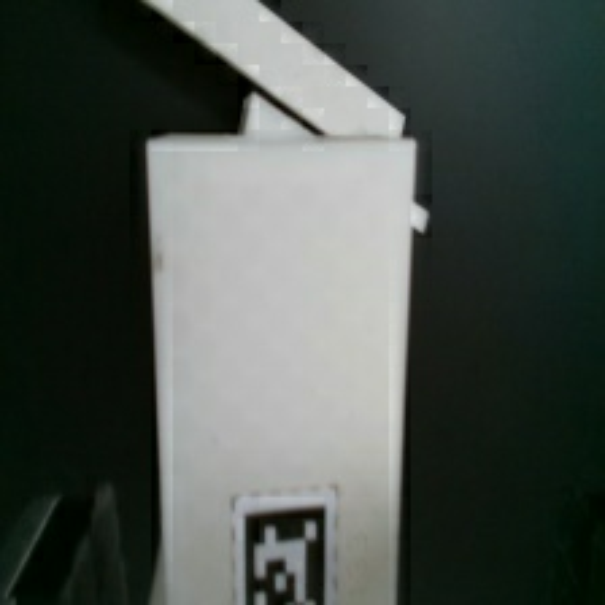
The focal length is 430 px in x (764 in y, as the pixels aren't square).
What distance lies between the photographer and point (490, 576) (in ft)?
1.047

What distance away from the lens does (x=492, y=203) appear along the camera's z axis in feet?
0.917

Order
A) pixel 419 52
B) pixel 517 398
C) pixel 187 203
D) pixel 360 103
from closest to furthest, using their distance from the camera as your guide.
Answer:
pixel 187 203 < pixel 360 103 < pixel 419 52 < pixel 517 398

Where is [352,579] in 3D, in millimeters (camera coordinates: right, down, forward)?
(12, 40, 108)

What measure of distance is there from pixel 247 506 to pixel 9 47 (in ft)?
0.701

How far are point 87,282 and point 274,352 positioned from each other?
7.56 inches

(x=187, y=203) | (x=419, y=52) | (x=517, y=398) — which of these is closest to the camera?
(x=187, y=203)

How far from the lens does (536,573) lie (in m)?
0.325

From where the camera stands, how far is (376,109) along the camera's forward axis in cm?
22.7

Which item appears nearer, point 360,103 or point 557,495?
point 360,103

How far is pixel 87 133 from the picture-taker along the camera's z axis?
0.235m

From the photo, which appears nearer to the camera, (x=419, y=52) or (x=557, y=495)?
(x=419, y=52)

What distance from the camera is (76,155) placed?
9.30 inches

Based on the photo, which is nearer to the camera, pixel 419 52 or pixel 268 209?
pixel 268 209

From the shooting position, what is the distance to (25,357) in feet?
0.810

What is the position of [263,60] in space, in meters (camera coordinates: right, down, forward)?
(-0.022, -0.068, 0.218)

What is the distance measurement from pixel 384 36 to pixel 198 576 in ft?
0.689

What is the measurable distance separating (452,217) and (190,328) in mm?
222

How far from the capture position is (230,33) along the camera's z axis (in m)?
0.214

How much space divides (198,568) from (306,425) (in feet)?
0.106

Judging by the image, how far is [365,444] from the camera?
0.103 meters

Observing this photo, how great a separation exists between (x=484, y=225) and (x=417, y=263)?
4.7 centimetres

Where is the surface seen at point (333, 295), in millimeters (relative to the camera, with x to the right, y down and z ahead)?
(6, 0, 96)
